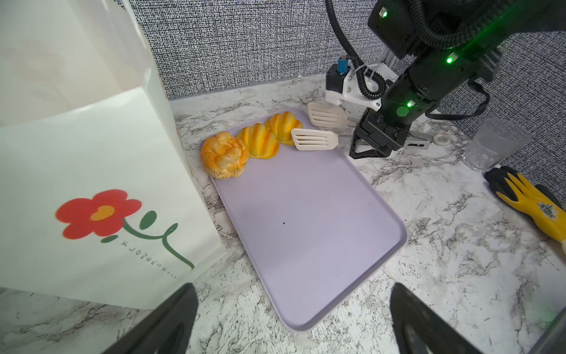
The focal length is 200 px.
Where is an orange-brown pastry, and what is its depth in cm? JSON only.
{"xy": [225, 152], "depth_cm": 35.3}
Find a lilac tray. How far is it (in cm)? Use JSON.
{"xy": [321, 231], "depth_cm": 34.3}
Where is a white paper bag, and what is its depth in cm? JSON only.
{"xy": [109, 235], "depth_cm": 13.2}
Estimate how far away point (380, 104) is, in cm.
28.4
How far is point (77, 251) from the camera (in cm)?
12.4
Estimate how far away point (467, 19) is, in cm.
18.2
